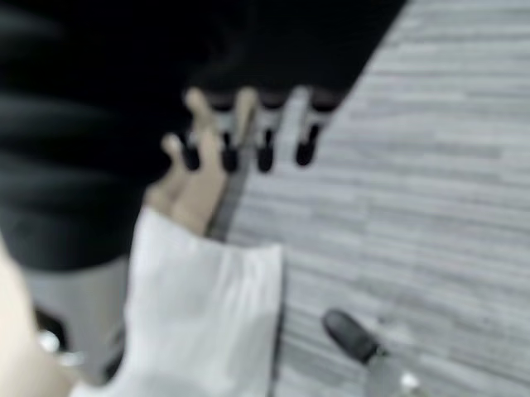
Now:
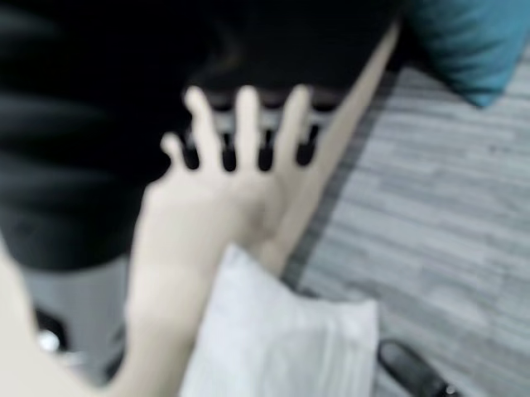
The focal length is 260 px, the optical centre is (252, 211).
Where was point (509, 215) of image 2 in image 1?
[371, 162]
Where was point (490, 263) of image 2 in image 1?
[361, 199]
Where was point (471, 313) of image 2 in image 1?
[350, 238]
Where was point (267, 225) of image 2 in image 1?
[173, 187]
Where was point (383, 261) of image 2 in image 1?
[286, 214]
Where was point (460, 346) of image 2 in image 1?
[345, 264]
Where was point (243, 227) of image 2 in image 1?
hidden
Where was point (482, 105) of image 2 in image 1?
hidden
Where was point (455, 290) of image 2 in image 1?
[338, 224]
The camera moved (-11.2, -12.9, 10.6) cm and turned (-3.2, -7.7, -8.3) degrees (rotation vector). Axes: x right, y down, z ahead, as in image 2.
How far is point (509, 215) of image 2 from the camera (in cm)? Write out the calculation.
Same point in image 1: (371, 162)
Lens distortion: small
Without the rotation = (371, 162) rotated by (3.2, 7.7, 8.3) degrees = (426, 164)
Shift in x = 426 − 509 = -83 px
Pixels from centre = 426 − 252 = 174 px
Depth = (focal length × move right − pixels from centre × move ahead) ÷ shift = (260 × (-11.2) − 174 × 10.6) ÷ (-83) = (-2912 − 1844.4) ÷ (-83) = -4756.4 ÷ (-83) = 57.3 cm
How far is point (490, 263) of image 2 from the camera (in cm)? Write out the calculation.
Same point in image 1: (361, 199)
Lens distortion: small
Without the rotation = (361, 199) rotated by (3.2, 7.7, 8.3) degrees = (407, 203)
Shift in x = 407 − 490 = -83 px
Pixels from centre = 407 − 252 = 155 px
Depth = (focal length × move right − pixels from centre × move ahead) ÷ shift = (260 × (-11.2) − 155 × 10.6) ÷ (-83) = (-2912 − 1643) ÷ (-83) = -4555 ÷ (-83) = 54.9 cm
